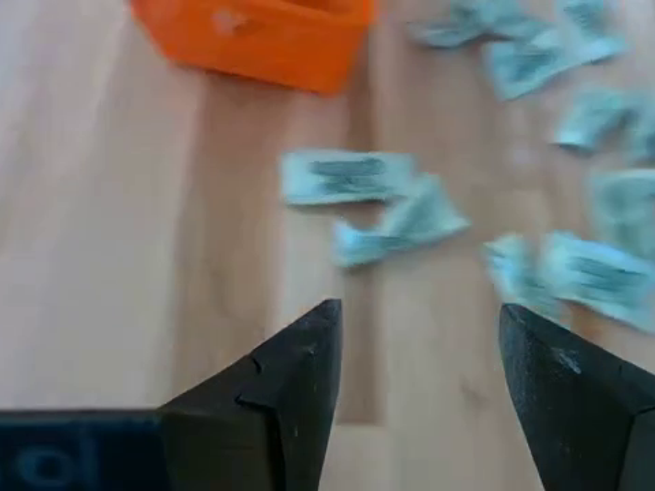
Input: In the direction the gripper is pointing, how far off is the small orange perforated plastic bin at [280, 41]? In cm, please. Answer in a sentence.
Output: The axial distance from the jaws to the small orange perforated plastic bin at [280, 41] is 12.4 cm.
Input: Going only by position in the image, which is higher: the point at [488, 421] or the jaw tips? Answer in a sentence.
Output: In the image, the jaw tips appear higher than the point at [488, 421].
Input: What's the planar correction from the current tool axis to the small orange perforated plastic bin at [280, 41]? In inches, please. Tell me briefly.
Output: Shift 2.4 in to the left and 3.0 in up.
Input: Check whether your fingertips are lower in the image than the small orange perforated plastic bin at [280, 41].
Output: Yes.
